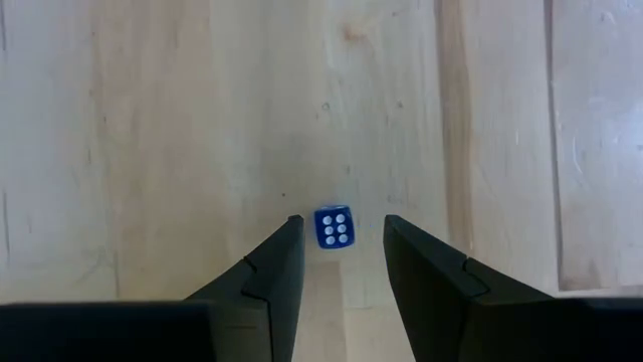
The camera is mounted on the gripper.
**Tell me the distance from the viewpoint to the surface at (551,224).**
13.0 cm

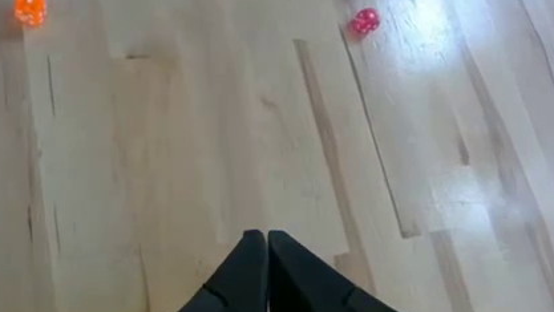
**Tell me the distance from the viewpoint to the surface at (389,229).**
30.4 cm

